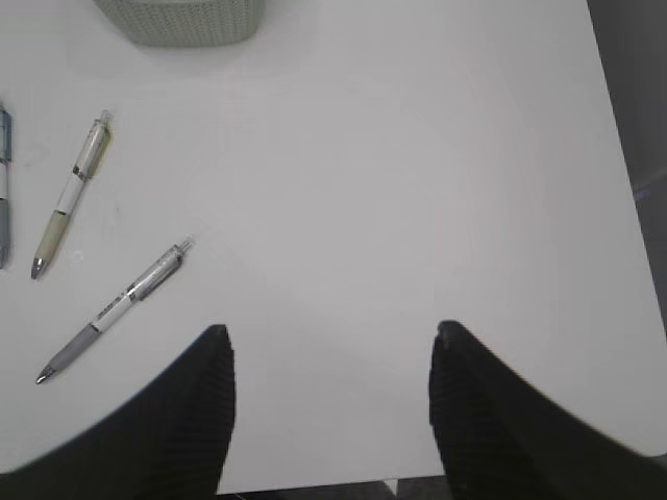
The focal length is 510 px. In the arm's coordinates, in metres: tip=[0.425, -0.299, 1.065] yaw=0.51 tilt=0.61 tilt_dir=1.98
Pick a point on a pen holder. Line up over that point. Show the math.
Pen holder: at (158, 23)
Where the gripper would land: (298, 326)
Gap right in the picture ≈ -0.112 m
Gap up in the picture ≈ 0.242 m
Picture right, in the arm's axes = (cos(yaw), sin(yaw)) = (cos(0.51), sin(0.51)) = (0.873, 0.488)
Picture up, in the arm's axes = (-sin(yaw), cos(yaw)) = (-0.488, 0.873)
Move = gap right * picture right + gap up * picture up = -0.112 * (0.873, 0.488) + 0.242 * (-0.488, 0.873) = (-0.216, 0.157) m
Target = tip + move = (0.425, -0.299) + (-0.216, 0.157) = (0.209, -0.142) m
Distance to move = sqrt((-0.216)^2 + 0.157^2) = 0.267 m
Lined up before moving (within 0.02 m)? 0.267 >= 0.02, so no
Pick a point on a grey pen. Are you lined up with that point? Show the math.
Grey pen: at (168, 265)
Where the gripper would land: (298, 326)
Gap right in the picture ≈ -0.101 m
Gap up in the picture ≈ 0.049 m
Picture right, in the arm's axes = (cos(yaw), sin(yaw)) = (cos(0.51), sin(0.51)) = (0.873, 0.488)
Picture up, in the arm's axes = (-sin(yaw), cos(yaw)) = (-0.488, 0.873)
Move = gap right * picture right + gap up * picture up = -0.101 * (0.873, 0.488) + 0.049 * (-0.488, 0.873) = (-0.112, -0.007) m
Target = tip + move = (0.425, -0.299) + (-0.112, -0.007) = (0.313, -0.306) m
Distance to move = sqrt((-0.112)^2 + (-0.007)^2) = 0.112 m
Lined up (within 0.02 m)? 0.112 >= 0.02, so no
